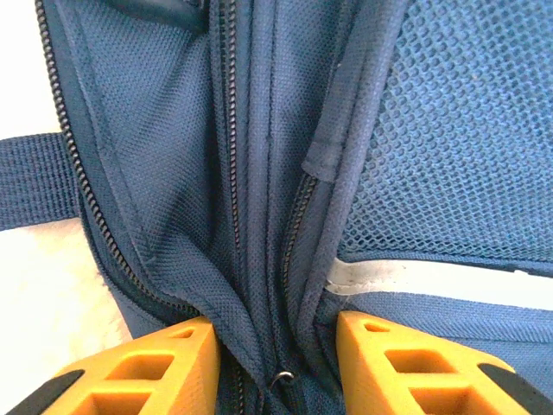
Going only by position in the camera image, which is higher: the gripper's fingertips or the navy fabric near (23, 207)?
the navy fabric near (23, 207)
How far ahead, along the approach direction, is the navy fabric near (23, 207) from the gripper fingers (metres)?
around 0.017 m
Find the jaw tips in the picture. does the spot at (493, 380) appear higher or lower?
lower
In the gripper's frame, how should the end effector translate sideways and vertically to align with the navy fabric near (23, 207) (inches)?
2.9 in to the left, then 1.1 in up
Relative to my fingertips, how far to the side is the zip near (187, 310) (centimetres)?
2.5 cm to the left
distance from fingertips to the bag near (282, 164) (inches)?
around 1.8 in
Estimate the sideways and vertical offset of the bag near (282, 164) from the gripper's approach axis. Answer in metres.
0.002 m to the right, then 0.042 m up
